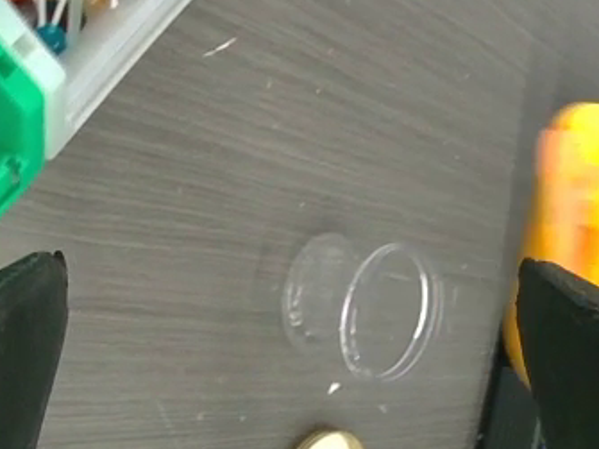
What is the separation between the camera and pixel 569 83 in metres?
0.739

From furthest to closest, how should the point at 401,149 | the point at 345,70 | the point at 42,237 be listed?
the point at 401,149
the point at 345,70
the point at 42,237

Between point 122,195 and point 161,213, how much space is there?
0.026 m

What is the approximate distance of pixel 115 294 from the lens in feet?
1.255

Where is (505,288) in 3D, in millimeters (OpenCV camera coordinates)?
(183, 57, 692)

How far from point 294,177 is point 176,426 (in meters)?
0.157

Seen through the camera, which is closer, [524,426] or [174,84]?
[174,84]

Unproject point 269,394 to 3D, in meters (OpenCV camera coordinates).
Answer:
(-0.018, 0.102, 0.476)

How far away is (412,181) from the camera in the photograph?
563mm

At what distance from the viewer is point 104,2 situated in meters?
0.319

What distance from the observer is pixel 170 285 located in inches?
16.09

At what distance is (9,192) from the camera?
0.297m

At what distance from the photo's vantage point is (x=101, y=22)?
0.317m

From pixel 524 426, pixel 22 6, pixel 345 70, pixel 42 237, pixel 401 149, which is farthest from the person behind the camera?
pixel 524 426

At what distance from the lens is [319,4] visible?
464mm

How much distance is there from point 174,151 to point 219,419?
0.158 metres

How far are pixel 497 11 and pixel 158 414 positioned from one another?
1.372ft

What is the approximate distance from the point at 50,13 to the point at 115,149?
0.082 meters

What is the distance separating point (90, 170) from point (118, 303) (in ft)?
0.226

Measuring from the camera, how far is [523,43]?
0.660m

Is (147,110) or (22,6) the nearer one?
(22,6)

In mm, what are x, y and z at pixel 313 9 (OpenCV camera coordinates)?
(9, -130, 461)

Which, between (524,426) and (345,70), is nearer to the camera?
(345,70)
